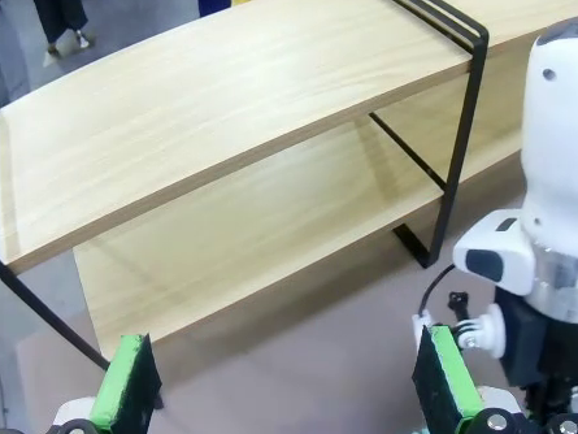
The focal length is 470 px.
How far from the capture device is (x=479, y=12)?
1.319 ft

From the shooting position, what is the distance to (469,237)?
312 mm

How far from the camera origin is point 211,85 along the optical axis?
1.194ft

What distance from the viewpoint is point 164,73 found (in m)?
0.381

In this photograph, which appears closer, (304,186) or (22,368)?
(304,186)

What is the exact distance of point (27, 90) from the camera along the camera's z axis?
8.225 ft

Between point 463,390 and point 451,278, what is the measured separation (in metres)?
0.541

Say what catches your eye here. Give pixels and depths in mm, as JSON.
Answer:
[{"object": "shelves", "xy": [251, 81], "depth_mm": 361}]

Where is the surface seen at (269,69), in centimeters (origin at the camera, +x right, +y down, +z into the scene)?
(-1.5, -11.9, 36.9)

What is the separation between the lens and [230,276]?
0.471 metres

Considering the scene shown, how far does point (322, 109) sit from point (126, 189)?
0.149 metres

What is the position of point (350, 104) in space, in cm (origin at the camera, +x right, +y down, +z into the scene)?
(4.5, -8.2, 33.5)

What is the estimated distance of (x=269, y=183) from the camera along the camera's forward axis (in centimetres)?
53.8

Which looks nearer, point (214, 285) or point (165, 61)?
point (165, 61)

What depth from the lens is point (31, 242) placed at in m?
0.286

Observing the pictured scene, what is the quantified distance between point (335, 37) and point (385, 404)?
0.412 m

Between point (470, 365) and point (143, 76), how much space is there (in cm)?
49.5

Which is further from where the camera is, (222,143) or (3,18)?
(3,18)
